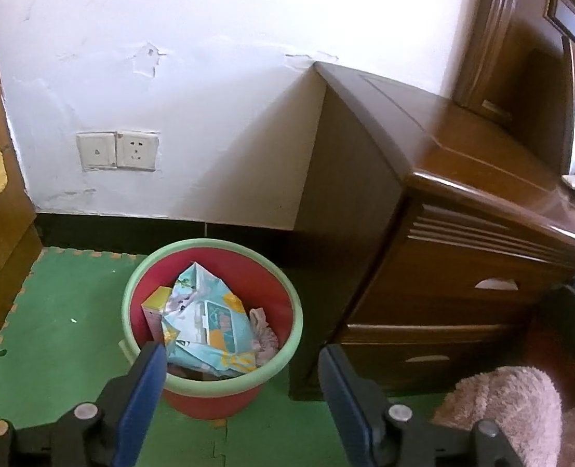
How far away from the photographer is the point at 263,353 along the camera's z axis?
0.457 m

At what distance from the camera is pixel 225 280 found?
0.552 meters

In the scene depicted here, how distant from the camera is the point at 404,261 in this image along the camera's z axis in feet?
1.005

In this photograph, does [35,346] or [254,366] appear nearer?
[254,366]

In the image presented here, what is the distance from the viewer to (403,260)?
0.306 meters

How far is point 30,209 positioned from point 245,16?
70.1cm

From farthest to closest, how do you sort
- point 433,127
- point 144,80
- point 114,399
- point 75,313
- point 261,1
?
point 75,313 → point 144,80 → point 261,1 → point 433,127 → point 114,399

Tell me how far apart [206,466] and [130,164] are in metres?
0.632

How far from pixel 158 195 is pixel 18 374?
528mm

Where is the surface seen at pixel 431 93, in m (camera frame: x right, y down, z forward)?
(0.283, -0.273, 0.525)

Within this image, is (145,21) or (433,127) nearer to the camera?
(433,127)

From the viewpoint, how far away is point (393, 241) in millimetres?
290

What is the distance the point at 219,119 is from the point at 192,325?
375mm

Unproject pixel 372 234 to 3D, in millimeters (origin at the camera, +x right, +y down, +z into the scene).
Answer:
(88, 0, 321)

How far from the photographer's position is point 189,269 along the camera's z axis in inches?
19.83

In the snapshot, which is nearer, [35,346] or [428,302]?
[428,302]

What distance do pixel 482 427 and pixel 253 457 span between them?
53.8 cm

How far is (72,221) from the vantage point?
712 millimetres

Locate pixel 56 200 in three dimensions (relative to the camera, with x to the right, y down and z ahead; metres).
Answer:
(-0.594, -0.103, 0.668)

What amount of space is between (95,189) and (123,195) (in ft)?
0.250

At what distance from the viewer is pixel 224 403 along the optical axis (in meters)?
0.428

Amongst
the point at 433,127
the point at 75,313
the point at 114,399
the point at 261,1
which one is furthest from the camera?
the point at 75,313

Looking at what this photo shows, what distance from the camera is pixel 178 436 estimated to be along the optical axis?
46.3 centimetres
